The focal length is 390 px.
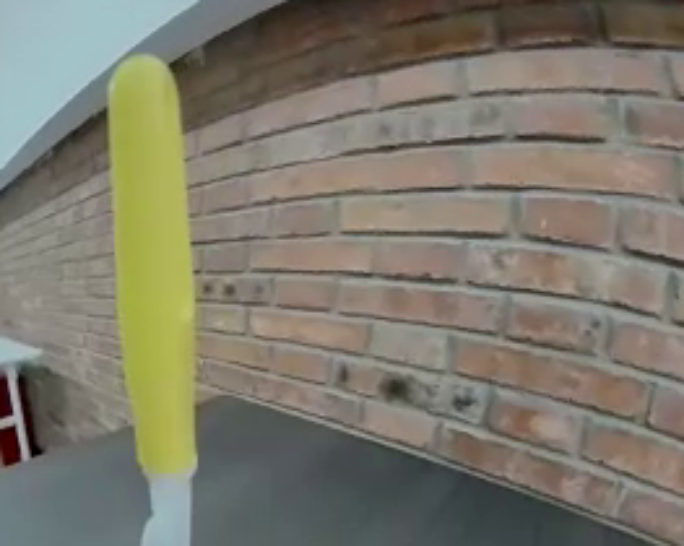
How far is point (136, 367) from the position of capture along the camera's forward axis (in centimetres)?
8.0

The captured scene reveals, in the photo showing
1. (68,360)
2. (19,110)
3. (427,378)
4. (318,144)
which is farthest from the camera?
(68,360)

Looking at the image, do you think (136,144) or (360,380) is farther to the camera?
(360,380)

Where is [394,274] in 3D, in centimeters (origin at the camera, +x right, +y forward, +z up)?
(7.1, 57.9, -0.1)

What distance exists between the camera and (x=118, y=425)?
0.943 m

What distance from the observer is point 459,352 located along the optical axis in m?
0.533

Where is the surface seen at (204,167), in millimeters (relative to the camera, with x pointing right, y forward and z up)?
(-248, 756, 214)

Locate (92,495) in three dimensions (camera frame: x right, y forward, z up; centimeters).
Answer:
(-27.2, 32.7, -24.2)

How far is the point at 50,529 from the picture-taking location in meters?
0.252

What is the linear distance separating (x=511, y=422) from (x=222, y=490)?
1.217 ft

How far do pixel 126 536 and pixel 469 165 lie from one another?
58.1cm

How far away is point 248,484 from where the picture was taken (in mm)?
407

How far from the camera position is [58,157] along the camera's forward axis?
1051 mm

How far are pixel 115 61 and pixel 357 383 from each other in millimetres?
716

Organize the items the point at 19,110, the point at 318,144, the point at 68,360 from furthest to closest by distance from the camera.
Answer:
the point at 68,360, the point at 19,110, the point at 318,144

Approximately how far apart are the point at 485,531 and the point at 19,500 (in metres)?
0.536

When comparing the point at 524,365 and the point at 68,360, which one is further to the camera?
the point at 68,360

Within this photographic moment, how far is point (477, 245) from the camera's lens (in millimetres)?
528

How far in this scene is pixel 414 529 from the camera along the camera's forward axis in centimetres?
36.8

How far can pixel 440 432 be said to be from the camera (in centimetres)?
53.4

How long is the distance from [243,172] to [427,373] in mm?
449

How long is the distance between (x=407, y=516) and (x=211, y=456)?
10.38 inches

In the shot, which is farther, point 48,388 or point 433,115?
point 48,388
